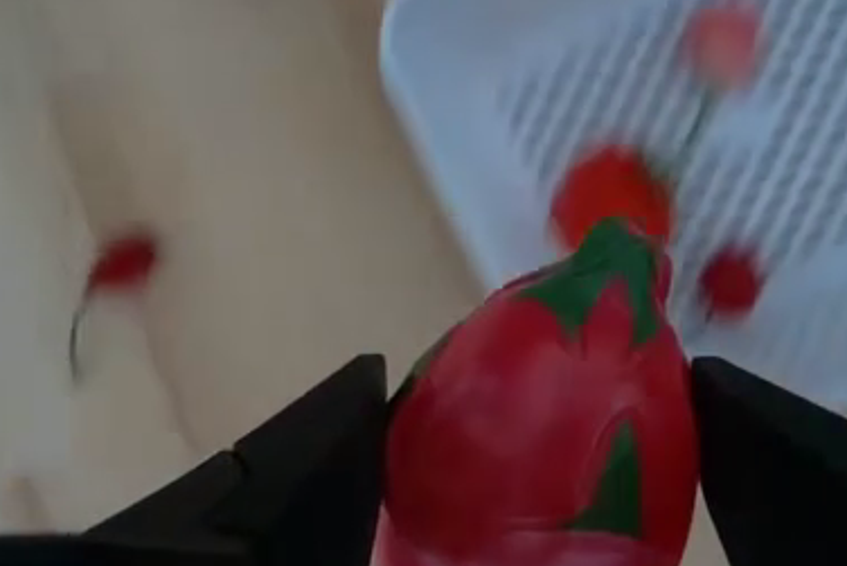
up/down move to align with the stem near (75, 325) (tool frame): 0.069 meters down.
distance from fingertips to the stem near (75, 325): 0.258 meters.
